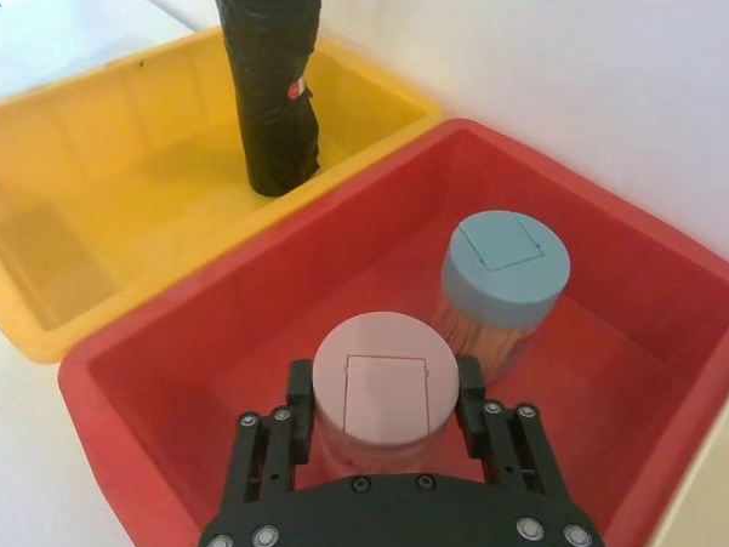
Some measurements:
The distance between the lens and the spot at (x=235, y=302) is twenty-three centimetres.
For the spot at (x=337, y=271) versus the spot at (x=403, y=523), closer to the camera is the spot at (x=403, y=523).
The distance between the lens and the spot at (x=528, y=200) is twenty-eight centimetres.
